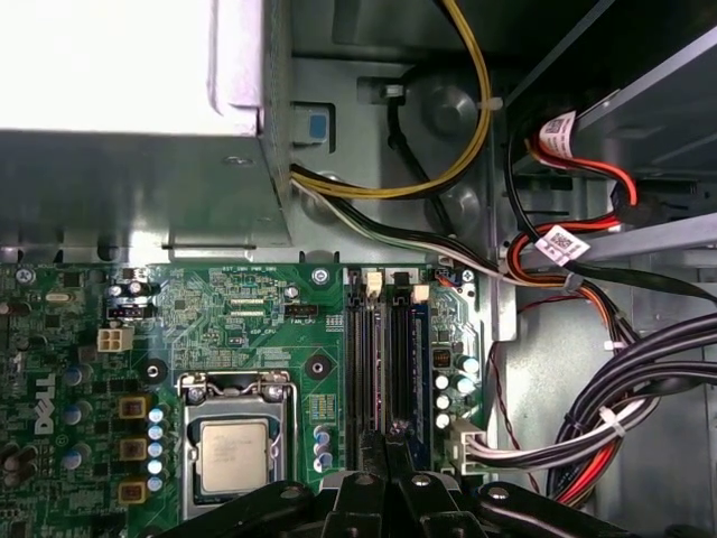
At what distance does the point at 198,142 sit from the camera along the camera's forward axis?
0.247 feet

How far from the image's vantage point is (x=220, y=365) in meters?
0.206

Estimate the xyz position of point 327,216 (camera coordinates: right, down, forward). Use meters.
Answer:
(-0.016, -0.029, 0.225)

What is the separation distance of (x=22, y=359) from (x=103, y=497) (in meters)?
0.071

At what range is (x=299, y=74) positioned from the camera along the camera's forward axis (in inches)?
8.94

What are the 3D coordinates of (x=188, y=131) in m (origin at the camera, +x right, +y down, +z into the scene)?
(-0.028, -0.023, 0.071)

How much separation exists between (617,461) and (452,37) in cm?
24.2

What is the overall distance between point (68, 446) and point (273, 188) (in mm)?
171

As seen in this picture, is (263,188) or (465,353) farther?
(465,353)

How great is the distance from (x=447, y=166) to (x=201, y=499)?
0.200 m

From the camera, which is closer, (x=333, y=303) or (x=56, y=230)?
(x=56, y=230)

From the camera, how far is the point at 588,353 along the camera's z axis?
24.5cm

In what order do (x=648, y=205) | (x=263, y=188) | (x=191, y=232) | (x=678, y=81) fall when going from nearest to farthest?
1. (x=263, y=188)
2. (x=678, y=81)
3. (x=648, y=205)
4. (x=191, y=232)

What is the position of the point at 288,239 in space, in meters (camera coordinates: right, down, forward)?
(-0.031, -0.015, 0.195)

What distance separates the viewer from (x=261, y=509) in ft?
0.314

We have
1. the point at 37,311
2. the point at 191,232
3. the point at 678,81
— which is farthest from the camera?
the point at 37,311

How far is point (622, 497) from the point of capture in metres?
0.243

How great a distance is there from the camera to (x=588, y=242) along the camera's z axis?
0.506ft

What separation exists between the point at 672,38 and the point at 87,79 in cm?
15.1

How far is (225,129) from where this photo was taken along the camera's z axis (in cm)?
7.2

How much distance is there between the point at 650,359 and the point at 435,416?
0.092m

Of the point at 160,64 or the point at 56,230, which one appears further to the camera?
the point at 56,230

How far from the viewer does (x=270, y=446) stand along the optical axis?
201mm
